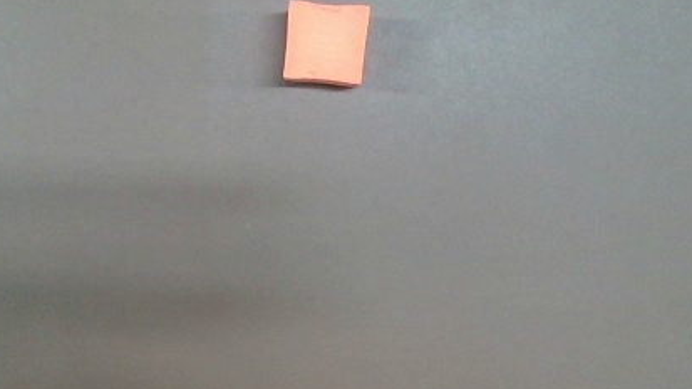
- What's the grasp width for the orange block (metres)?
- 0.064 m
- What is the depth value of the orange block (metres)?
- 0.516 m
